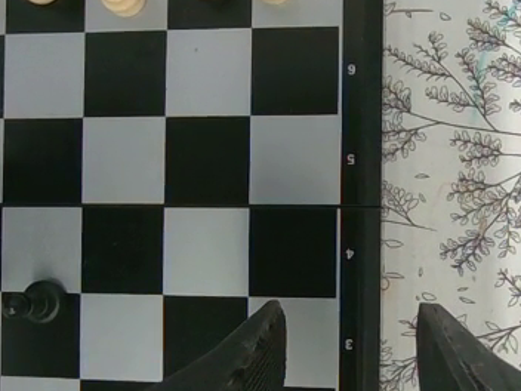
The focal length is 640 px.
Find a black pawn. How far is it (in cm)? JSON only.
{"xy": [33, 305], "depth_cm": 22.8}
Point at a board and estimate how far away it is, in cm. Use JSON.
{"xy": [163, 128], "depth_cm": 23.3}
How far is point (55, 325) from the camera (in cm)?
23.6
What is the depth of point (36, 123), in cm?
23.7
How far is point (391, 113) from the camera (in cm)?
24.1
